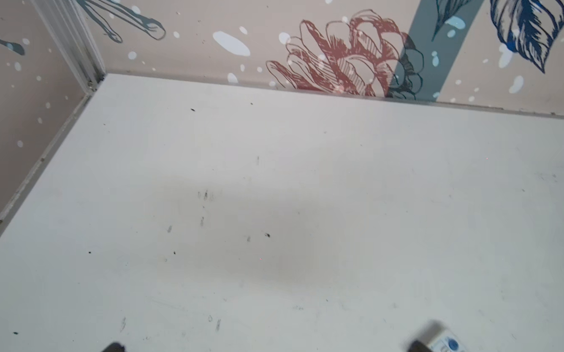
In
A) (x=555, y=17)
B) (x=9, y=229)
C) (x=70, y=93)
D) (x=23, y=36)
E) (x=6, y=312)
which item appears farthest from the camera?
(x=70, y=93)

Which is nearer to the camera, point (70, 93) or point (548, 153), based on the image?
point (548, 153)

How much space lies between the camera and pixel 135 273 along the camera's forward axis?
308 mm

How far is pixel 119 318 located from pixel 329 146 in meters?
0.339

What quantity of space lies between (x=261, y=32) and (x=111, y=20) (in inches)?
9.95

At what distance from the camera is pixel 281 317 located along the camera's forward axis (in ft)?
0.965

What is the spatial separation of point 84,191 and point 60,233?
0.059 m

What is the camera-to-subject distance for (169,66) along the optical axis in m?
0.526

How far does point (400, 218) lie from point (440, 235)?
49mm

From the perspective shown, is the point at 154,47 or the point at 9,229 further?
the point at 154,47

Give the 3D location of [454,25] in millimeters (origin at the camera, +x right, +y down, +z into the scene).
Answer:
(252, -207, 451)

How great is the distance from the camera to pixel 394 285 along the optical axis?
1.057ft

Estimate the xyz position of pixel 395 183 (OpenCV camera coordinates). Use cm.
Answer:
(15.4, 1.0, 40.3)

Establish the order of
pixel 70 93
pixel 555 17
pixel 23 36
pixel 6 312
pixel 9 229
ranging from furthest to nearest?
pixel 70 93, pixel 555 17, pixel 23 36, pixel 9 229, pixel 6 312

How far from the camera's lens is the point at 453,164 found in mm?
430

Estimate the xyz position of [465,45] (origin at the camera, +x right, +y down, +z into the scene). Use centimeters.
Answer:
(27.9, -18.7, 47.0)

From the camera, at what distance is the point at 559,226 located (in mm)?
381

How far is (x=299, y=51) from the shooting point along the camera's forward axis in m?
0.492

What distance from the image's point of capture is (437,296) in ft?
1.047

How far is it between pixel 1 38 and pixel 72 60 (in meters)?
0.118

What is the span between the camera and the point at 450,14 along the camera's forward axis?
0.442 metres

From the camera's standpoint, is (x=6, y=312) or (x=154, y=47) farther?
(x=154, y=47)

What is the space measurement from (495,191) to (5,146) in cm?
69.2
